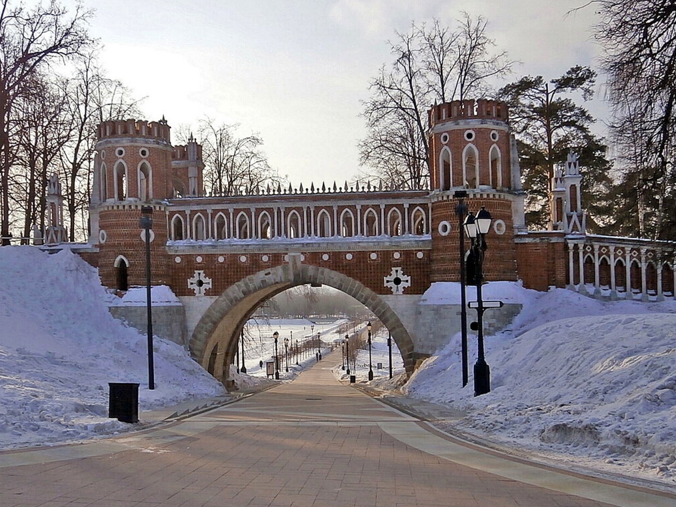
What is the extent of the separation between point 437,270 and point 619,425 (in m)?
14.1

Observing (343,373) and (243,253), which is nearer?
(243,253)

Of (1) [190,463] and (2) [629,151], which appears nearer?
(1) [190,463]

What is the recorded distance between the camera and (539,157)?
33.7 meters

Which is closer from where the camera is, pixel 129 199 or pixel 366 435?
pixel 366 435

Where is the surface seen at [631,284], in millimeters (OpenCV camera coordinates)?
(9653, 1022, 23823)

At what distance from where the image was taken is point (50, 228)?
86.0ft

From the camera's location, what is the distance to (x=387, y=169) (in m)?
37.1

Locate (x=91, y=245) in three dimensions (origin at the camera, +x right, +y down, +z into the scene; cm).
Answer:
(-875, -30, 2543)

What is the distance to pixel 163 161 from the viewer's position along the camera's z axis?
25.2 meters

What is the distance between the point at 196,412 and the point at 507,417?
650 centimetres

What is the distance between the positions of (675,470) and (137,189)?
66.8 feet

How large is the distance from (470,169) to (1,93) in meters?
17.6

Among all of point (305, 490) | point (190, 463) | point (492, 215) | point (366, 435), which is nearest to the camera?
point (305, 490)

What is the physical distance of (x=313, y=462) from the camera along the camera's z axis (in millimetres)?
8839

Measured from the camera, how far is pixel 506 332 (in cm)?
2189

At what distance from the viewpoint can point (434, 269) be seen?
76.6ft

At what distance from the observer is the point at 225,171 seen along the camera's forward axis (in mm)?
44252

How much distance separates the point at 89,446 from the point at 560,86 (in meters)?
30.0

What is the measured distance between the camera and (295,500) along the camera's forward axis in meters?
6.87

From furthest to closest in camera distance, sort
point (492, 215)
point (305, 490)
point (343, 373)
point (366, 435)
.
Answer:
point (343, 373), point (492, 215), point (366, 435), point (305, 490)

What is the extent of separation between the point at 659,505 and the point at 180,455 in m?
5.66

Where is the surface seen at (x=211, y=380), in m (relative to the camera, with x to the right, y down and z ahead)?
(-3.98, 4.00, 22.62)
